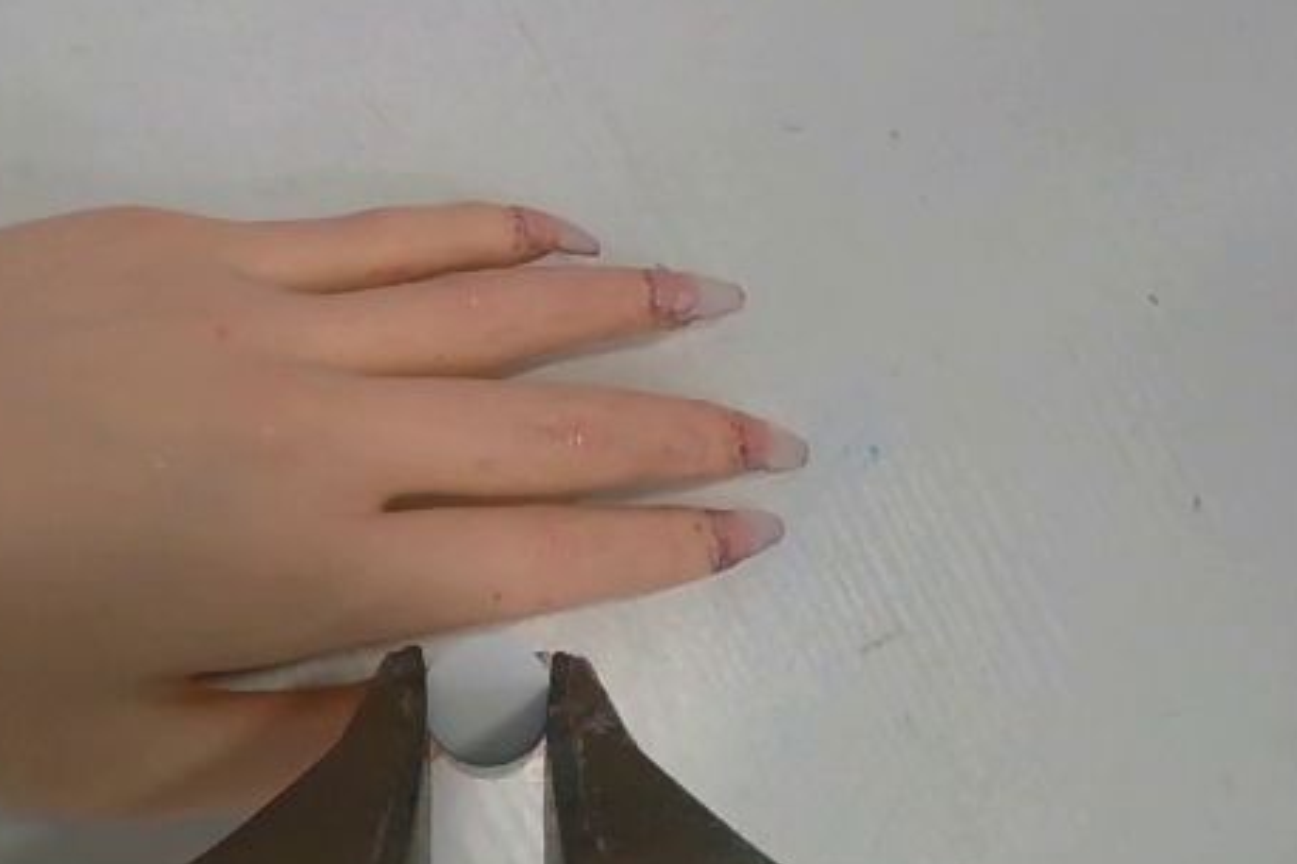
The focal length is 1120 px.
A grasp on the small whitish round cap at column 485, row 684 requires a jaw opening of about 13 millimeters.
